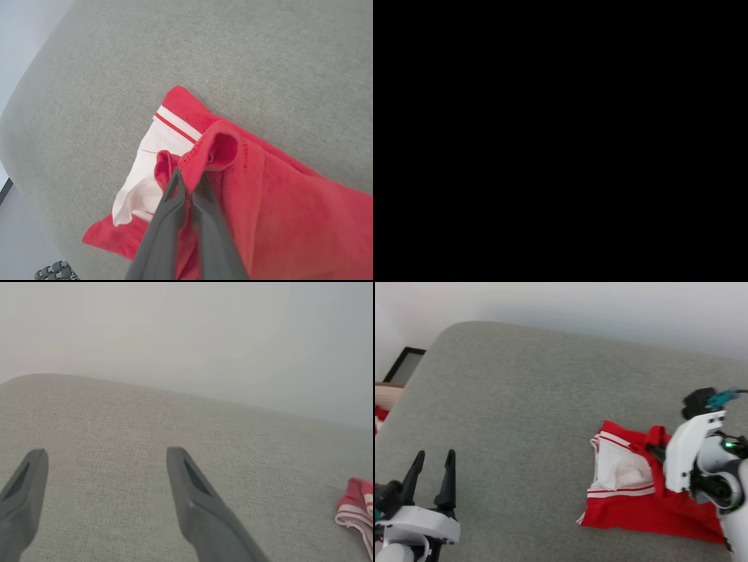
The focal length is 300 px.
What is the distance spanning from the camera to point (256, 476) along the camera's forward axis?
323 millimetres

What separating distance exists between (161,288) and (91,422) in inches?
12.07

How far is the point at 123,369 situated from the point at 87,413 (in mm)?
268

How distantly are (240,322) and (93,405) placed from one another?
0.327m

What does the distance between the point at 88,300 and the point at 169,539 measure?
0.463 metres

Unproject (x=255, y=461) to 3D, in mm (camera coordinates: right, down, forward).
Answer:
(70, 41, 342)

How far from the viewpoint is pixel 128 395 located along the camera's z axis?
0.416 metres

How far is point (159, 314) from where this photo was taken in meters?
0.553

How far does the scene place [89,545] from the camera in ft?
0.735

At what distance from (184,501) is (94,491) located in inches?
7.80

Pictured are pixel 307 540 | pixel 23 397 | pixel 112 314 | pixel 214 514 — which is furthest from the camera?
pixel 112 314

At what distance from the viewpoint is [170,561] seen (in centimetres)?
23.1

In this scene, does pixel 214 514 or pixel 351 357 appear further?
pixel 351 357

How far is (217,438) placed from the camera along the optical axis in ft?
1.191

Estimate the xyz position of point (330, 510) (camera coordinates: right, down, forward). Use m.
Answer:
(0.124, 0.079, 0.306)

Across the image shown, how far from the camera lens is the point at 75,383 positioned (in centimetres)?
42.8

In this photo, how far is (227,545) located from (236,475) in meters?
0.246

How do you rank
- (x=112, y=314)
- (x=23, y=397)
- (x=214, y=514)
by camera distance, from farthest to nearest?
(x=112, y=314)
(x=23, y=397)
(x=214, y=514)

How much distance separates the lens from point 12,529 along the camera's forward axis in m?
0.065

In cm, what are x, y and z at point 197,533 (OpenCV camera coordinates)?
(0.2, 3.0, 8.4)

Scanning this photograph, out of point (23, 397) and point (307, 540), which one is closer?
point (307, 540)

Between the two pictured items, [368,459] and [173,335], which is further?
[173,335]

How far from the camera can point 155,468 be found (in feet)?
0.997
